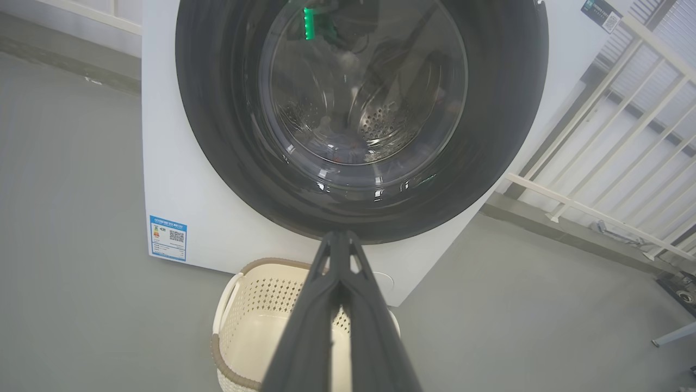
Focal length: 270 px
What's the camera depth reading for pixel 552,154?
136.6 cm
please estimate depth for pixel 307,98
41.5 cm
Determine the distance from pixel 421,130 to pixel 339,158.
14.7 cm
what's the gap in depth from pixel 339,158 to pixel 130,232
9.7 cm
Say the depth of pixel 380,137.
45.9 cm
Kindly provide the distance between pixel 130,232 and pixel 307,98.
50.1 cm
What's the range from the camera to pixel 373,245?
54.5 cm
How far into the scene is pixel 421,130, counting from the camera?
44.1 cm
